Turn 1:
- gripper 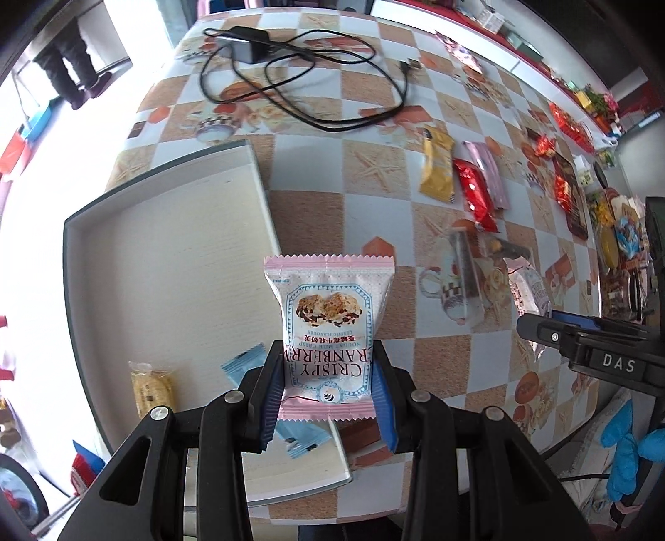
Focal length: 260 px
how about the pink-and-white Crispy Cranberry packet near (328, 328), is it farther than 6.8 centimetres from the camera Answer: Yes.
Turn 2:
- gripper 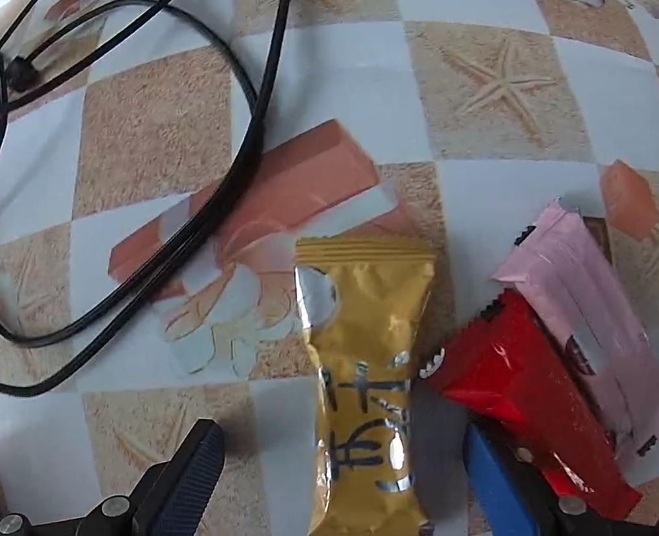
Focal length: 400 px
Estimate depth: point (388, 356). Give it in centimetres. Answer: 10
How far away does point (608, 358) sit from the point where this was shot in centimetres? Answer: 10
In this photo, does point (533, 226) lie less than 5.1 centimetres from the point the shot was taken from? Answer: No.
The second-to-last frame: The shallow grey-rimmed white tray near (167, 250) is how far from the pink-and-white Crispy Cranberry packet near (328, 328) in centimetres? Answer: 17
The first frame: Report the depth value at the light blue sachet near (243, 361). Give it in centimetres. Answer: 18
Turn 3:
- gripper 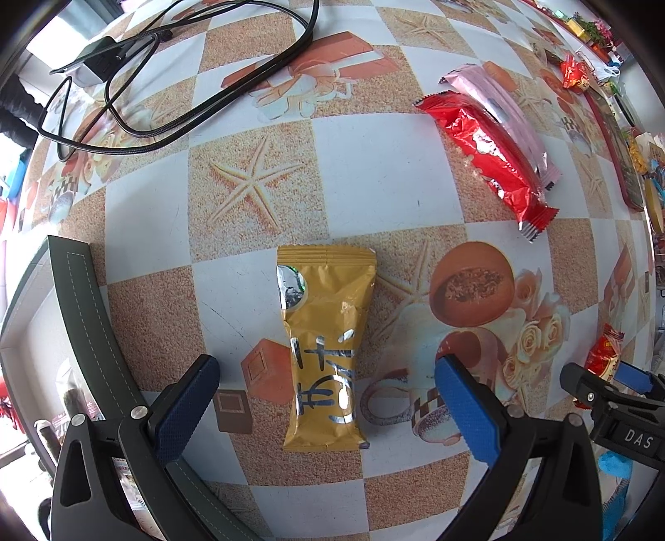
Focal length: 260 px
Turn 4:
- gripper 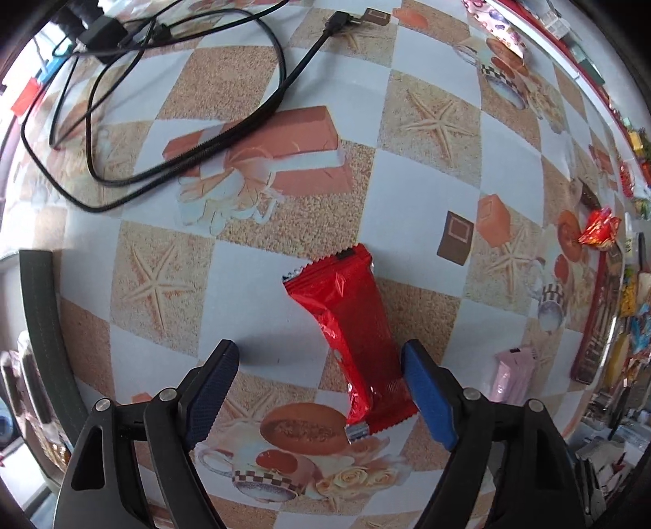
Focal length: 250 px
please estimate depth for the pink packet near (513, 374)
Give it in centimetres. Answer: 13
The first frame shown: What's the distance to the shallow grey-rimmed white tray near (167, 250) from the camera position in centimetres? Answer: 19
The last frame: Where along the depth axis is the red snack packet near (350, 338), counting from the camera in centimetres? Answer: 10
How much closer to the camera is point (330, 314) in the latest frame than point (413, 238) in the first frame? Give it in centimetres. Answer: 13
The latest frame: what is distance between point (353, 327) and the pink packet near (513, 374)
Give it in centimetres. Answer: 14
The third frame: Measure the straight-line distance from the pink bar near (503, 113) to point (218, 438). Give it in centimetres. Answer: 24
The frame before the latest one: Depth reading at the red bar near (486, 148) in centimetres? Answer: 9
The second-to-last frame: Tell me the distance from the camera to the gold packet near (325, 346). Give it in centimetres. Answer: 9
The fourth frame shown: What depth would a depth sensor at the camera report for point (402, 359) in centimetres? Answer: 11
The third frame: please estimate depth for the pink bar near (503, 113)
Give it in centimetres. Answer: 9
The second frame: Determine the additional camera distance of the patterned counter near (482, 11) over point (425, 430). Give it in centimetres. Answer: 2
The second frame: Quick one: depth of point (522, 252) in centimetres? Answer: 11
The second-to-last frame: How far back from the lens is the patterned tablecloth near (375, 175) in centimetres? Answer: 11
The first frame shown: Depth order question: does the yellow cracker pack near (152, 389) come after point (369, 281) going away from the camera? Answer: Yes.
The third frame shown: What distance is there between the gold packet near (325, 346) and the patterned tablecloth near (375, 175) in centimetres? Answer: 8
